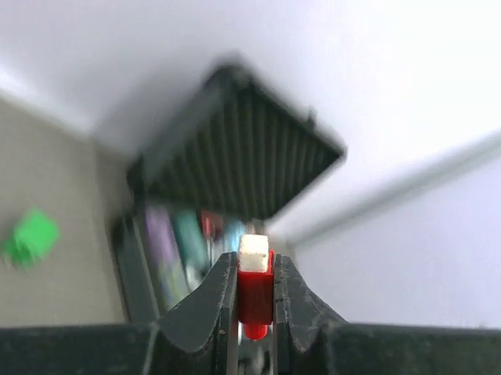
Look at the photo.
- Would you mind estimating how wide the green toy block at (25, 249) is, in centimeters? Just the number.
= 3.7
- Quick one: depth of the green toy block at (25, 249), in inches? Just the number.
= 14.6
